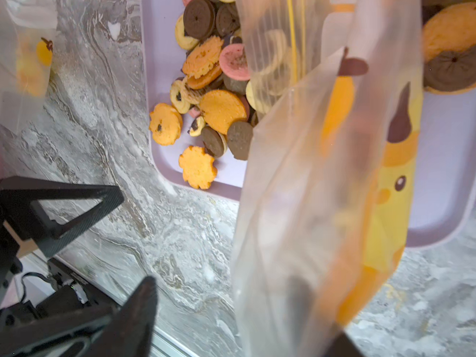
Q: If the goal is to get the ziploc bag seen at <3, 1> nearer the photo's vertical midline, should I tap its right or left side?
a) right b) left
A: b)
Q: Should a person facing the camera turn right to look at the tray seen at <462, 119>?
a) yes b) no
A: b)
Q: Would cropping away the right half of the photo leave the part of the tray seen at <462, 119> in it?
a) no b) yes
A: a)
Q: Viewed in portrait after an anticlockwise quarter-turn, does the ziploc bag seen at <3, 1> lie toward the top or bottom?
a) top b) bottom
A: b)
